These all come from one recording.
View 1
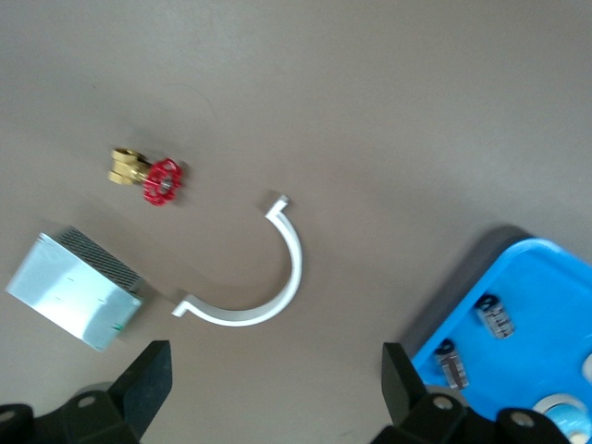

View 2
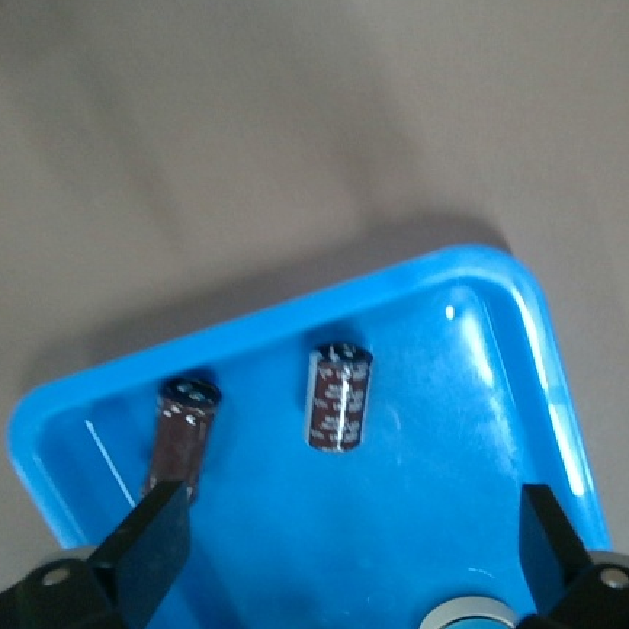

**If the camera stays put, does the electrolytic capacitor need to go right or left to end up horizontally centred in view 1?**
left

